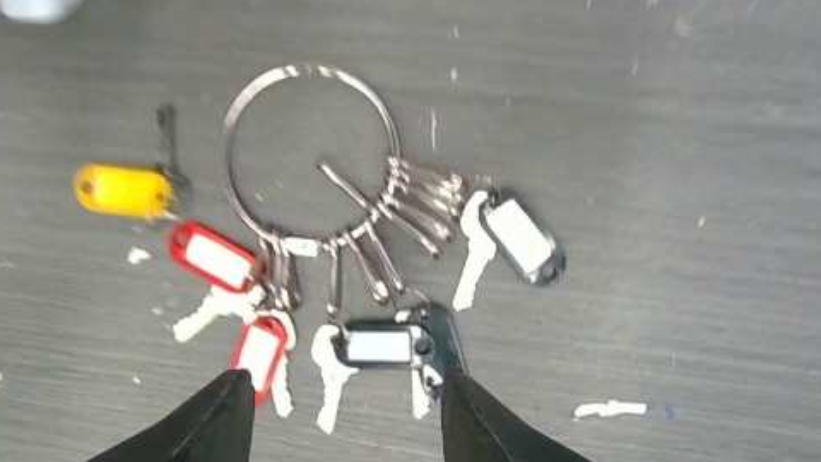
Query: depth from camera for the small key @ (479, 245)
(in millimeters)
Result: 304 millimeters
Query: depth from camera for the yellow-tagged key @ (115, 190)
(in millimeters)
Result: 318 millimeters
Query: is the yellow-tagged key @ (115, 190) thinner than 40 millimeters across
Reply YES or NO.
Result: YES
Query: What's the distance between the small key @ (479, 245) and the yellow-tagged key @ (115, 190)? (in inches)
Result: 6.8 inches
